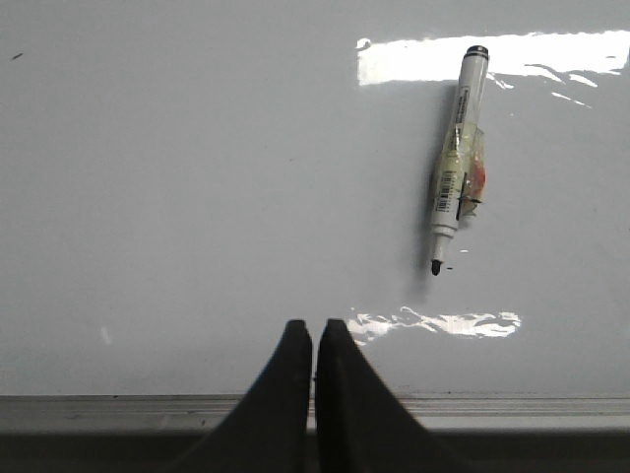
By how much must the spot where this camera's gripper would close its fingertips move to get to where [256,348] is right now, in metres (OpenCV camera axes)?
(-0.031, 0.038, 0.146)

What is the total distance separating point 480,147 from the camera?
0.28 m

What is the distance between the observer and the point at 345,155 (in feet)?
0.95

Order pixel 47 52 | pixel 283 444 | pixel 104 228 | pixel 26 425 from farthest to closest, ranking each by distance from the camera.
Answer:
pixel 47 52, pixel 104 228, pixel 26 425, pixel 283 444

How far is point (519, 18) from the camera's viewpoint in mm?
319

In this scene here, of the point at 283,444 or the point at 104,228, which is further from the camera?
the point at 104,228

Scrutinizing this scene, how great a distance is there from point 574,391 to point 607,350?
1.18 inches

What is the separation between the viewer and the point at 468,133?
0.884ft

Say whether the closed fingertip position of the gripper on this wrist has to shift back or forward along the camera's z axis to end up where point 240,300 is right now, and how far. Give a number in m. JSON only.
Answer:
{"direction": "forward", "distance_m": 0.152}

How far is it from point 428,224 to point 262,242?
9.7 cm

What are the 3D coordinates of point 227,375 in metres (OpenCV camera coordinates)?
(-0.046, 0.084, 0.259)

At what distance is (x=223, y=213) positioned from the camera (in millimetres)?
280

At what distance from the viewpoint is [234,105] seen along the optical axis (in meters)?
0.30

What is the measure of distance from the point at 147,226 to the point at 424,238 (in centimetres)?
15.9

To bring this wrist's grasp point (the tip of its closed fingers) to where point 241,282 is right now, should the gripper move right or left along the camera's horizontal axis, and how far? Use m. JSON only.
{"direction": "left", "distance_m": 0.041}

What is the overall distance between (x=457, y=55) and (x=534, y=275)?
0.468 ft

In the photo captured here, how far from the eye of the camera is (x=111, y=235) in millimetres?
275

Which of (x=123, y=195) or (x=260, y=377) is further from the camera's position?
(x=123, y=195)

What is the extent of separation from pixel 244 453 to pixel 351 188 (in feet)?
0.75

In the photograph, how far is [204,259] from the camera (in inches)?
10.73

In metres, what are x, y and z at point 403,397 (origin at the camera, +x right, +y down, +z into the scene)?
(0.046, 0.095, 0.257)

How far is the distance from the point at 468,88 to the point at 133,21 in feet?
0.70

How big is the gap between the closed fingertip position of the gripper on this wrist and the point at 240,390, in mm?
157

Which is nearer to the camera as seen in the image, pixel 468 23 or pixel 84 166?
pixel 84 166

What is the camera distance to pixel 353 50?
0.31 m

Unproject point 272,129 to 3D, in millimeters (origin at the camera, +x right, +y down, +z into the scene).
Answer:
(-26, -53, 293)

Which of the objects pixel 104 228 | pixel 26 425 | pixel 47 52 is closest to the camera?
pixel 26 425
